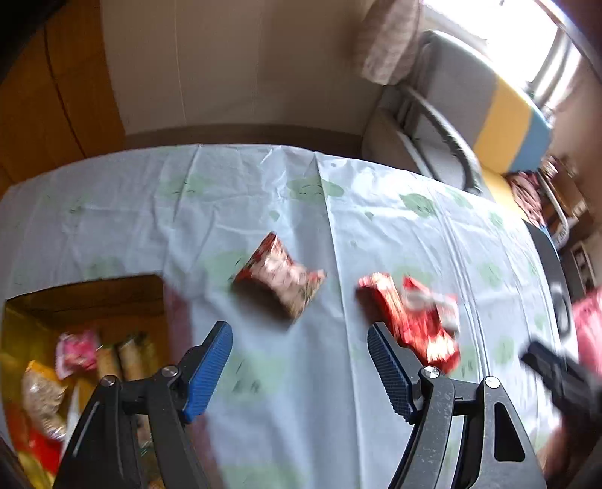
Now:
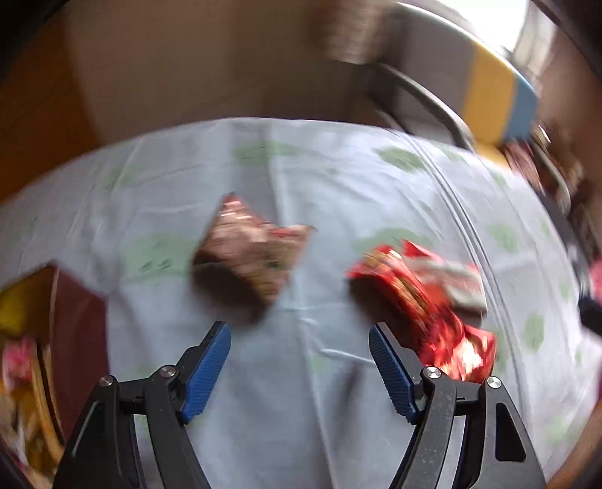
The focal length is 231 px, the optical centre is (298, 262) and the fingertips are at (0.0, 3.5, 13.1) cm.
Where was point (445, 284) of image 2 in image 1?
[429, 310]
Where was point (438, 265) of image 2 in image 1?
[425, 296]
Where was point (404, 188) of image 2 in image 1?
[418, 231]
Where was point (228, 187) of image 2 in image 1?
[290, 220]
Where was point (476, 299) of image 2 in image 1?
[451, 322]
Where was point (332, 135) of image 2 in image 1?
[368, 178]
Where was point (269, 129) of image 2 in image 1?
[317, 165]
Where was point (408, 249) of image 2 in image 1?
[405, 281]
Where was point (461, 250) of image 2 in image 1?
[452, 284]
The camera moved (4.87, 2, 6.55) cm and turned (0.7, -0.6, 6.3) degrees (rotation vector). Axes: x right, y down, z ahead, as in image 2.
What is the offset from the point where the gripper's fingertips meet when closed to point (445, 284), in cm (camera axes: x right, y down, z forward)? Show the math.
Match in image 1: (429, 310)
Lens distortion: too large to triangulate
Depth ~ 13.7 cm
Right of the camera ~ 10.2 cm
Down from the camera ~ 1.6 cm
From the fingertips = (right, down, depth) - fingertips = (10.2, 1.6, 13.7) - (0.0, 3.5, 13.1) = (10.2, -1.9, 0.6) cm
If I closed now, would that point be between the fingertips? no
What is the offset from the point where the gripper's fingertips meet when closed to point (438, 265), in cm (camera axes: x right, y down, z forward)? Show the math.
Match in image 1: (425, 296)
Lens distortion: too large to triangulate
Depth ~ 14.2 cm
Right of the camera ~ 9.9 cm
Down from the camera ~ 0.2 cm
From the fingertips = (right, down, depth) - fingertips = (9.9, 0.2, 14.2) - (0.0, 3.5, 13.1) = (9.9, -3.3, 1.1) cm
If I closed now, would that point be between the fingertips? no
